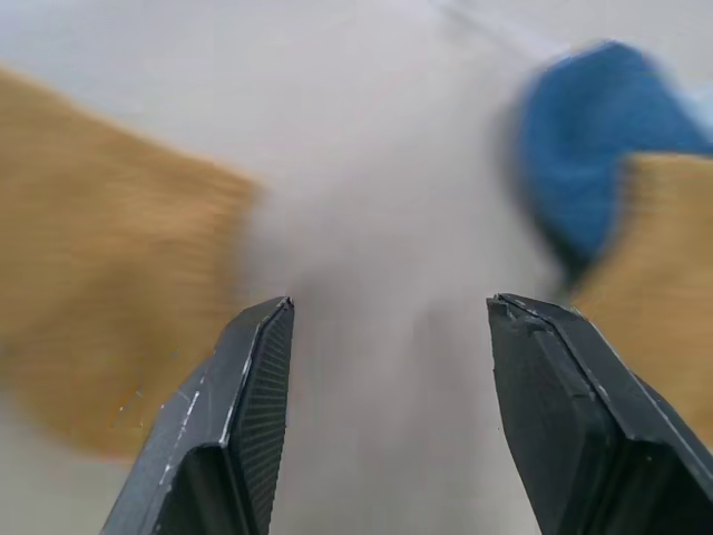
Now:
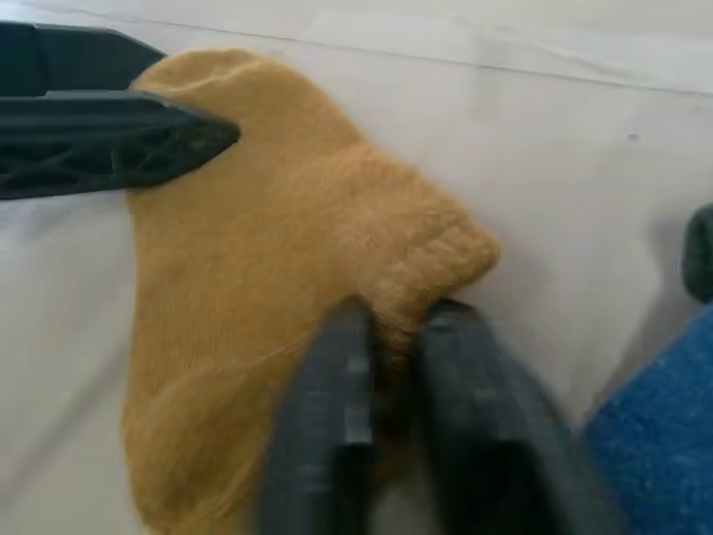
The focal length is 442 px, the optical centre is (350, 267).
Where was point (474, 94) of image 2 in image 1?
out of view
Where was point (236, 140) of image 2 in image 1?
out of view
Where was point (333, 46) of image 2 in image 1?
out of view
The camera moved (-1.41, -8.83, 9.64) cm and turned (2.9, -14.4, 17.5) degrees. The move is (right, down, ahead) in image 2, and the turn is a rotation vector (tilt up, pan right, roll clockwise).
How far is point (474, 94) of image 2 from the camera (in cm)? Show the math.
Same point in image 1: out of view, so can't triangulate
Depth: about 14.9 cm
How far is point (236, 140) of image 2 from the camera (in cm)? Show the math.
Same point in image 1: out of view, so can't triangulate
Depth: about 13.6 cm
